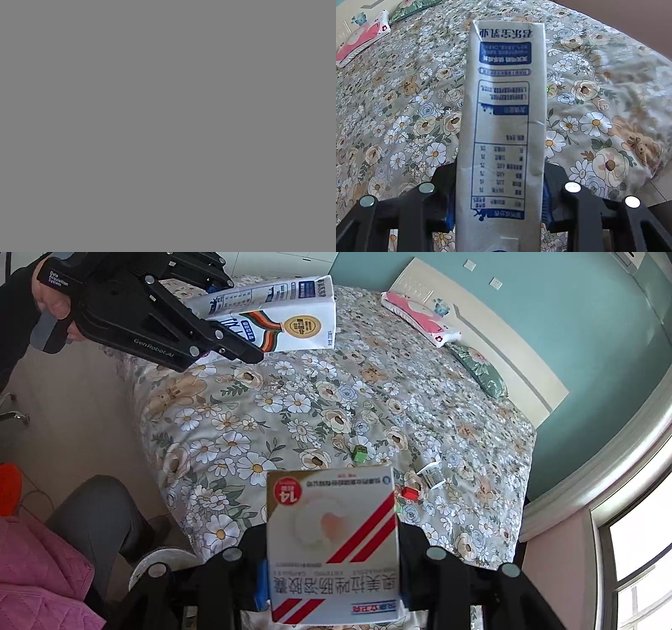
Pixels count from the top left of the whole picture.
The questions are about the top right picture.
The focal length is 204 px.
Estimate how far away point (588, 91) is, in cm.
56.3
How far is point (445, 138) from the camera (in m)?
0.584
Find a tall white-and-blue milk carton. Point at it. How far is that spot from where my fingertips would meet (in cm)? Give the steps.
Where the fingertips would meet: pixel (501, 152), depth ≈ 13.1 cm
Tall white-and-blue milk carton: pixel (502, 144), depth ≈ 8.1 cm
Ahead = object depth - fingertip depth = 8.1 - 13.1 = -5.0 cm
Right of the fingertips ≈ 0.1 cm
Down from the fingertips ≈ -1.7 cm
Total distance = √(ahead² + right² + down²) = √((-5.0)² + 0.1² + (-1.7)²) = 5.3 cm
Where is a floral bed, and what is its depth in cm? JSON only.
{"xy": [393, 118], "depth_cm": 70.6}
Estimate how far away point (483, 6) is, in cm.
123.3
